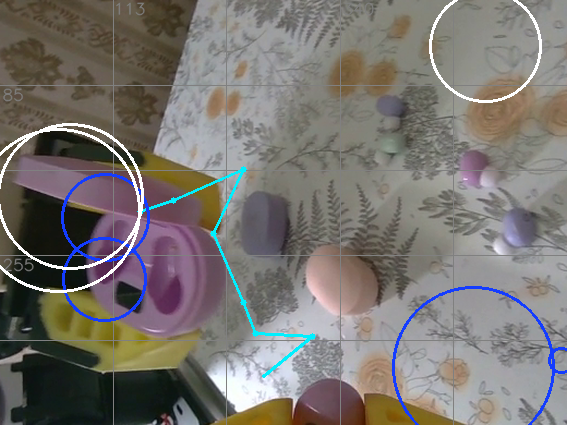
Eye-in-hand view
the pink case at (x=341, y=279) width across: 59 mm
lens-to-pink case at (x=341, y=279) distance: 295 mm
